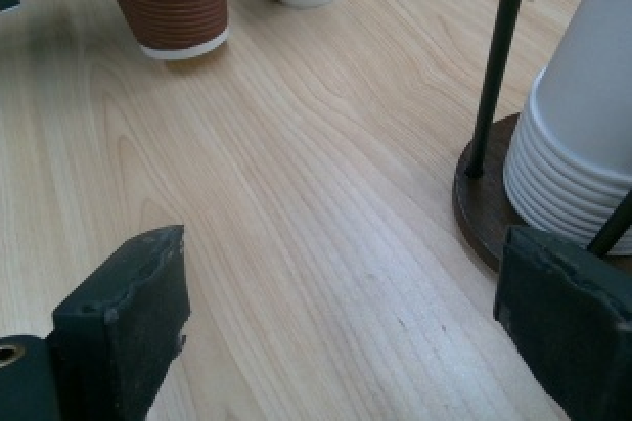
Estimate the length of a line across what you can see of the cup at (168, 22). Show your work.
Real span ≈ 6.1 cm
Edge pixels: (127, 22), (226, 22)
Span in pixels = 226 - 127 = 99 px
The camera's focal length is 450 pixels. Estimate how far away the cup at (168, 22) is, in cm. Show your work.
Distance from the camera = focal length * real span / span in pixels = 450 * 6.1 / 99 = 27.7 cm
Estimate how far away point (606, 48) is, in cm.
13.1
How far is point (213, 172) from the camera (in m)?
0.250
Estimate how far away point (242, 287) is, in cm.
20.8
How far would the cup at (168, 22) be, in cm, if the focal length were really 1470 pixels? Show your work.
Distance from the camera = focal length * real span / span in pixels = 1470 * 6.1 / 99 = 90.6 cm
